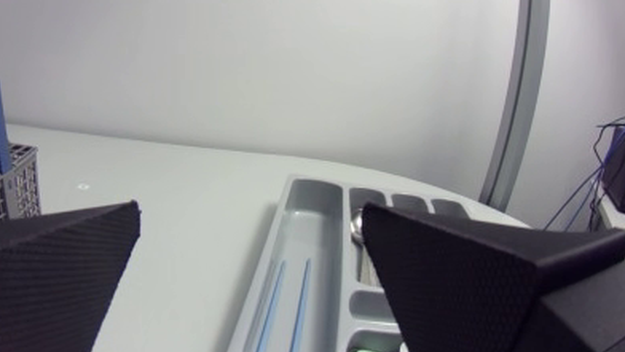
### Which one is closer up, the spot at pixel (126,246) or the spot at pixel (115,325)?
The spot at pixel (126,246)

### Check: the spot at pixel (121,282) nearer than 70 cm to camera?
Yes

### Say the depth of the spot at pixel (208,161).
69.7 cm

